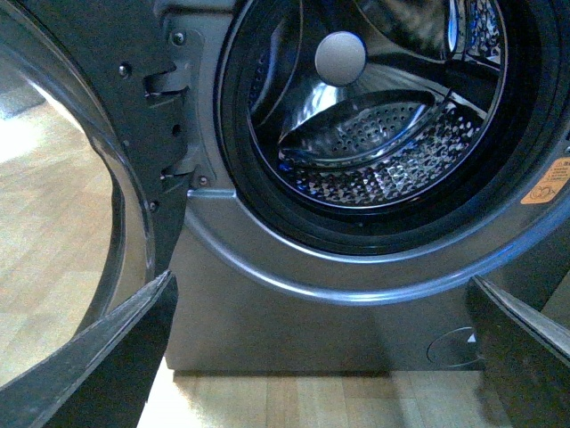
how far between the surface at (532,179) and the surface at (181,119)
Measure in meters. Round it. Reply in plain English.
The direct distance between the surface at (532,179) and the surface at (181,119) works out to 0.41 metres.
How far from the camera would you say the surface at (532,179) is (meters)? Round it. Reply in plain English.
The estimated depth of the surface at (532,179) from the camera is 0.42 metres.
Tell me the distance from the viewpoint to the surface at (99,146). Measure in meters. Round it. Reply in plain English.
The surface at (99,146) has a depth from the camera of 0.21 metres.
